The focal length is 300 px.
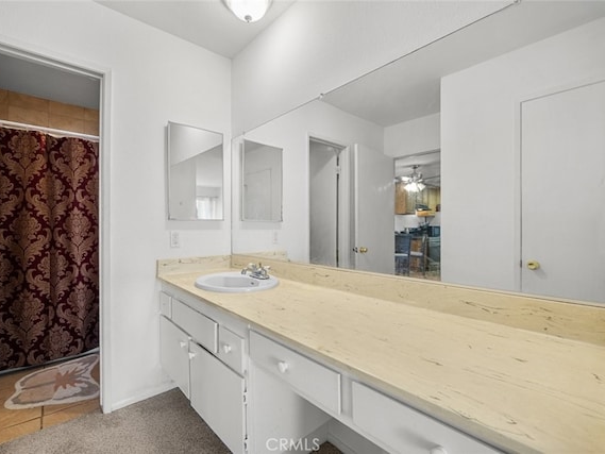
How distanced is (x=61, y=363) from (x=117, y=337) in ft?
3.64

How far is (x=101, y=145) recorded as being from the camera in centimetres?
172

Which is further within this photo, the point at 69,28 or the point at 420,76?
the point at 69,28

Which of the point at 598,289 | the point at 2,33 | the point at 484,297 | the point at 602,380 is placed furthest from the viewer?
the point at 2,33

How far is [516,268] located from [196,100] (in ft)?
6.92

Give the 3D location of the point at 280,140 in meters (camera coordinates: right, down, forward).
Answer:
(-0.15, -0.57, 1.94)

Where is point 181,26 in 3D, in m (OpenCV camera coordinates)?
(-0.79, -1.31, 1.89)

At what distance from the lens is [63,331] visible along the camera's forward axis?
7.82 ft

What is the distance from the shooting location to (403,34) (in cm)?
129

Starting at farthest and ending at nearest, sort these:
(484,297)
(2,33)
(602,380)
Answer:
(2,33) > (484,297) > (602,380)

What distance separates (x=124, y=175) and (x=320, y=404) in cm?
169

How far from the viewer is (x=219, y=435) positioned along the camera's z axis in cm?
127

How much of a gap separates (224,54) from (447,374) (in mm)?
2436

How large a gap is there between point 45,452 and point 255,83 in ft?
7.84

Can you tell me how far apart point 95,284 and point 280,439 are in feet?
7.32

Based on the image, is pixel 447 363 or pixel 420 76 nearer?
pixel 447 363

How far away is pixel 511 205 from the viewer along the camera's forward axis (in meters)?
1.00

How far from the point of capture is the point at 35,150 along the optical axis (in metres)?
2.27

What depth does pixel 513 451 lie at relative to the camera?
51 cm

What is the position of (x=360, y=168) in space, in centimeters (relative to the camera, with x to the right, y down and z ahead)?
(29, -29, 149)

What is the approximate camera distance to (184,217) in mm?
1996

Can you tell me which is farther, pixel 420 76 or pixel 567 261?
pixel 420 76

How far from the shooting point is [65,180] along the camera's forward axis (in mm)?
2429
